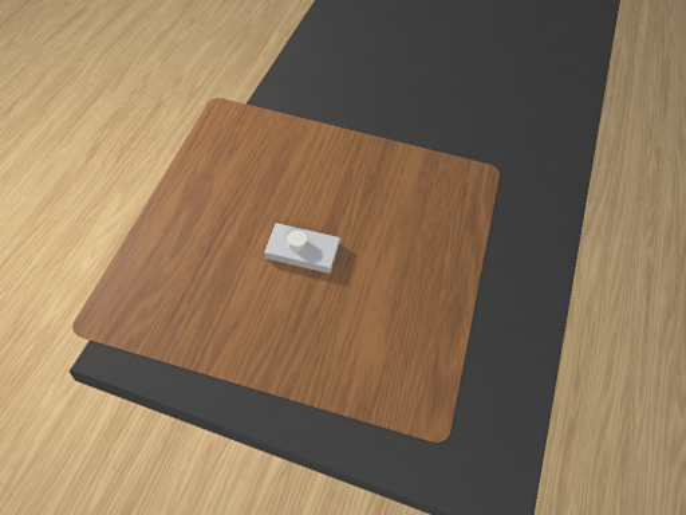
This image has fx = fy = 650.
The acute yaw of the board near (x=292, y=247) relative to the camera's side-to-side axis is 13°.
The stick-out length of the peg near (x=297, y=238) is 12 mm.
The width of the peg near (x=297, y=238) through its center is 25 mm.
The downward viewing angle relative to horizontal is 55°.
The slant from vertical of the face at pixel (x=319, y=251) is 90°.
